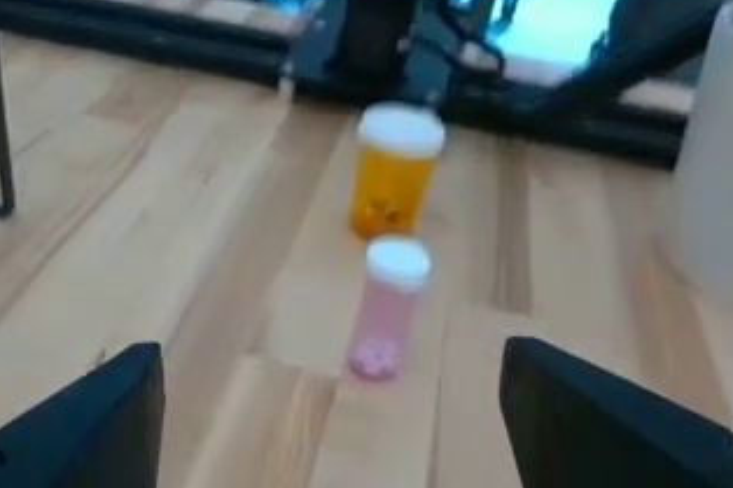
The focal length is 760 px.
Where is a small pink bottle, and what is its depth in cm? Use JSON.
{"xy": [398, 255], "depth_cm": 31.4}
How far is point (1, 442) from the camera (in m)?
0.074
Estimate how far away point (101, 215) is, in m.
0.424
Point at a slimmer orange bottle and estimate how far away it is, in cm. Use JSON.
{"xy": [402, 131], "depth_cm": 40.3}
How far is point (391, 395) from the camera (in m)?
0.334
